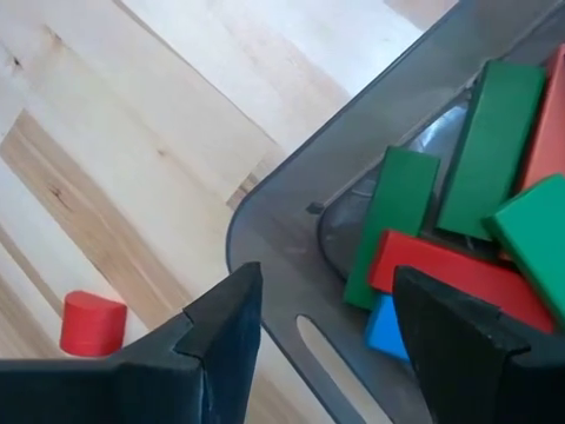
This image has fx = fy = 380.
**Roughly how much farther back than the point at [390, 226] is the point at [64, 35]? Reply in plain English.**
Subtracting the depth of the point at [390, 226] from that of the point at [64, 35] gives 7.8 cm.

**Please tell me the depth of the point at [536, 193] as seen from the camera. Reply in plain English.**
Seen from the camera, the point at [536, 193] lies at a depth of 14.0 cm.

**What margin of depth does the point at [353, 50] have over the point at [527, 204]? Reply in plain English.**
Measured from the camera, the point at [353, 50] sits behind the point at [527, 204] by 5.1 cm.

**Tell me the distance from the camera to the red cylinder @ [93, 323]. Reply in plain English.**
Along the camera's viewing axis, the red cylinder @ [93, 323] is 21.9 cm out.

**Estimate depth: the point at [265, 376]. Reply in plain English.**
From where the picture was taken, the point at [265, 376] is about 20.6 cm away.

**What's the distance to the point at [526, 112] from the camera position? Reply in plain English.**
Relative to the camera, the point at [526, 112] sits at a depth of 15.2 cm.

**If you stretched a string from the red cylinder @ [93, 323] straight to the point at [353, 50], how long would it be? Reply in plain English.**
The distance separating the red cylinder @ [93, 323] and the point at [353, 50] is roughly 20.6 cm.

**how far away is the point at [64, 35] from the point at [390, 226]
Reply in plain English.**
Going straight from the point at [390, 226] to the point at [64, 35] covers 23.4 cm.

